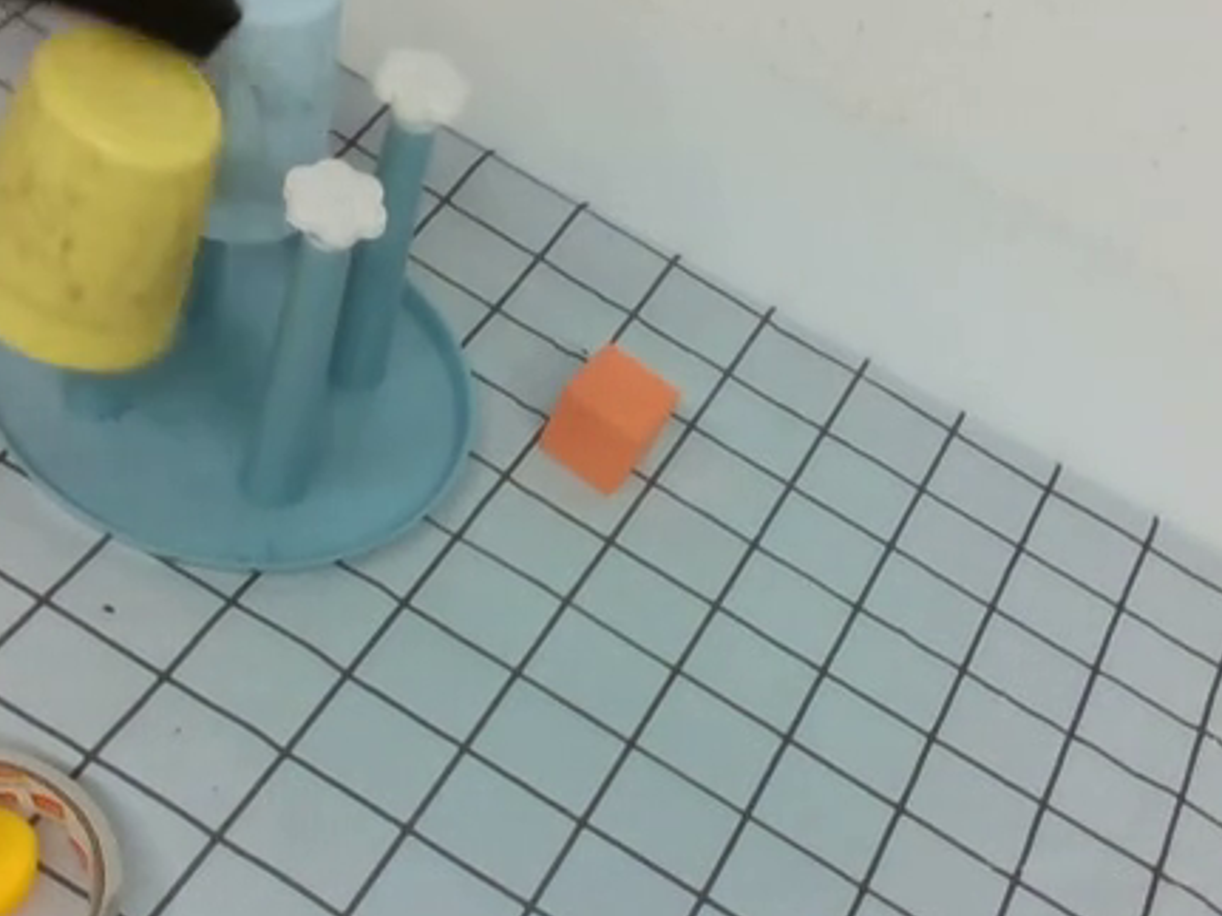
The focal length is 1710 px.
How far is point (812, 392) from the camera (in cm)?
73.9
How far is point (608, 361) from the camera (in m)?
0.67
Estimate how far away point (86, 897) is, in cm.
51.5
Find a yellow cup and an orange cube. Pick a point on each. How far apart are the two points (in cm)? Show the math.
Yellow cup: at (86, 197), depth ≈ 49.9 cm
Orange cube: at (616, 404), depth ≈ 65.5 cm
Offset across the image ≈ 16.6 cm
Depth offset = 65.5 - 49.9 = 15.6 cm
Distance = √(offset across the image² + depth offset²) = √(16.6² + 15.6²) = 22.8 cm
